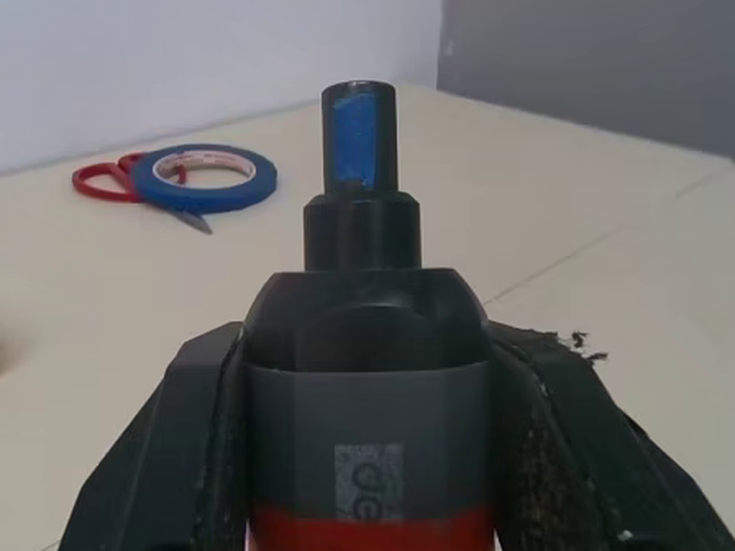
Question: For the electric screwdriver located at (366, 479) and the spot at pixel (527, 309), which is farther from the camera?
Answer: the spot at pixel (527, 309)

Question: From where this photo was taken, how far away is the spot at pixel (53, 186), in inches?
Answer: 19.0 in

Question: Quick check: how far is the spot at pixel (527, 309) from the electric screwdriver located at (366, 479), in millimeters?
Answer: 282 mm

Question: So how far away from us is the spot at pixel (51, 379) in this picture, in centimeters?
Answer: 27.2 cm

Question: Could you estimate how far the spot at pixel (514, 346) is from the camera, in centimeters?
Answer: 8.2 cm

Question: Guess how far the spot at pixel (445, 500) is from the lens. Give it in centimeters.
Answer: 7.7 cm

